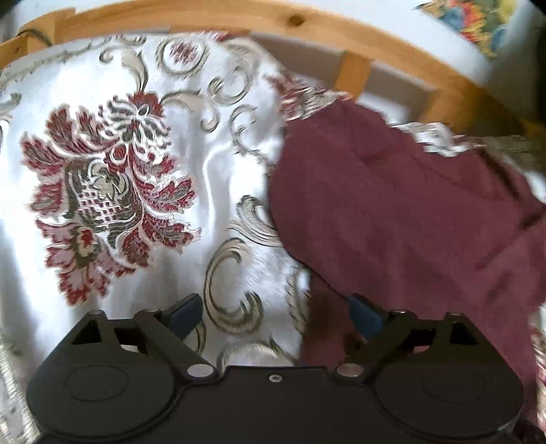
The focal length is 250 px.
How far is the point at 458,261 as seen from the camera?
22.6 centimetres

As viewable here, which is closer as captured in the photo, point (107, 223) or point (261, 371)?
point (261, 371)

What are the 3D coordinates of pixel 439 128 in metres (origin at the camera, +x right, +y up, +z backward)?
(0.292, 0.191, -0.360)

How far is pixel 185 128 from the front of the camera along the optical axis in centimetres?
23.2

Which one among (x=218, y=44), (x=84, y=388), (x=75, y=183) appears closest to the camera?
(x=84, y=388)

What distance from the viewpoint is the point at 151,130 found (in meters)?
0.201

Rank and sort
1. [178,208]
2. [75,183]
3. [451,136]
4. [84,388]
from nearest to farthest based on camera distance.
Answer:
[84,388], [75,183], [178,208], [451,136]

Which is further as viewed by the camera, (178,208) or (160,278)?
(178,208)

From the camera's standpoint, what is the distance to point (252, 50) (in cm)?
28.6

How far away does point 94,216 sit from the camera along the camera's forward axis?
0.155m

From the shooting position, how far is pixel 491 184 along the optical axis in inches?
11.59

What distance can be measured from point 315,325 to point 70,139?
242 mm

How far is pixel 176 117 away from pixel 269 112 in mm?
119

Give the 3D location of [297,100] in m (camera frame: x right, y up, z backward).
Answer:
(0.029, 0.185, -0.317)

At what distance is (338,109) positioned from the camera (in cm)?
30.5

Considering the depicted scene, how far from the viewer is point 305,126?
0.280 metres

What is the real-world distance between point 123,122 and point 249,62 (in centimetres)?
18.9

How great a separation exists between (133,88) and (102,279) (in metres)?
0.184

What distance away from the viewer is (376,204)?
0.238 m

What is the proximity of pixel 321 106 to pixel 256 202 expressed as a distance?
0.198 metres

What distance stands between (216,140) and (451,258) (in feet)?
0.938

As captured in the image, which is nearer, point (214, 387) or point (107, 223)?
point (214, 387)

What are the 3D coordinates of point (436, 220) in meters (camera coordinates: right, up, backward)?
(0.177, 0.016, -0.244)
